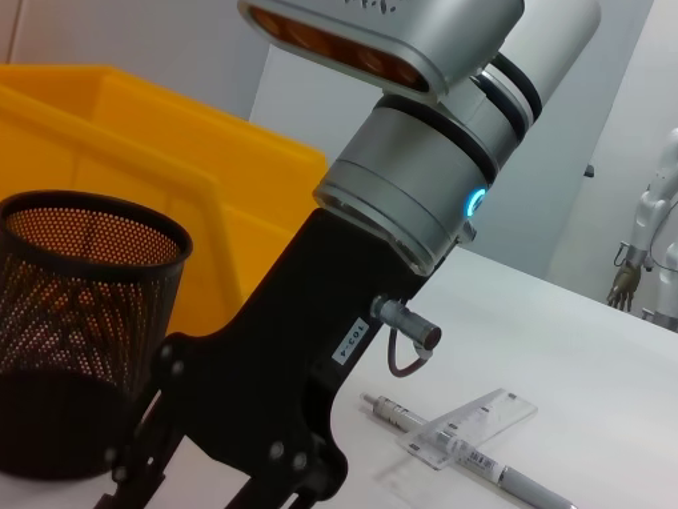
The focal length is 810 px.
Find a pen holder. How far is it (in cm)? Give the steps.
Position in the image: (77, 323)
Opposite edges: (57, 480), (98, 195)
Span in the image = √((98 - 57)² + (480 - 195)²) = 288 px
Real span ≈ 13.0 cm
Depth = focal length × real span / span in the image = 810 × 13.0 / 288 = 36.6 cm
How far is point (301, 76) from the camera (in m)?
0.933
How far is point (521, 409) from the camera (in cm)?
55.4
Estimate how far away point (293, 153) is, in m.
0.552
